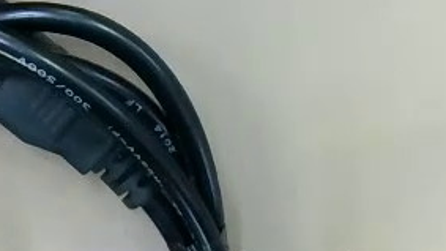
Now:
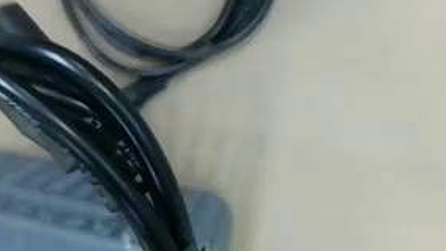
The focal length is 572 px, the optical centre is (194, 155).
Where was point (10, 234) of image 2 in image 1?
out of view
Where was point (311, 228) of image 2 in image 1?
out of view
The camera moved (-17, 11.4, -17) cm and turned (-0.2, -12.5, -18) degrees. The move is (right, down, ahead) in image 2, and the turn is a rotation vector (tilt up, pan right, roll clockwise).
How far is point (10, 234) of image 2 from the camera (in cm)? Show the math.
In image 1: out of view, so can't triangulate
Depth ≈ 43.7 cm
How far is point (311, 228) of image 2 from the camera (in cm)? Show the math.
In image 1: out of view, so can't triangulate
Depth ≈ 38.8 cm
